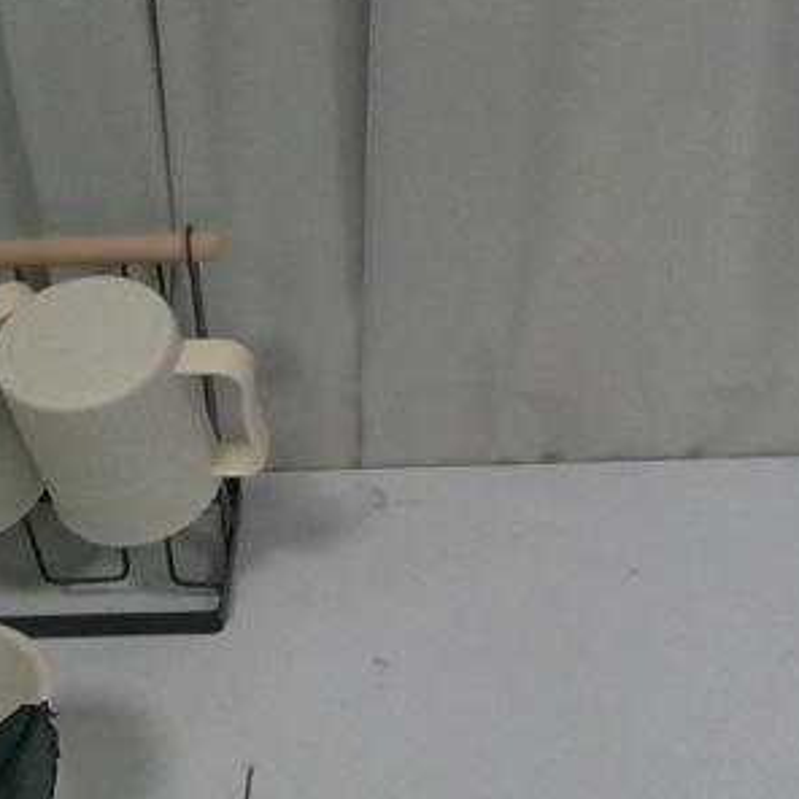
Q1. Give me the width of the cup at (95, 363), please.
(1) 20.4 centimetres (2) 9.6 centimetres
A1. 2

Q2. Estimate the distance from the camera to the cup at (95, 363).
(1) 68.4 centimetres (2) 26.5 centimetres (3) 42.6 centimetres (4) 16.5 centimetres
A2. 3

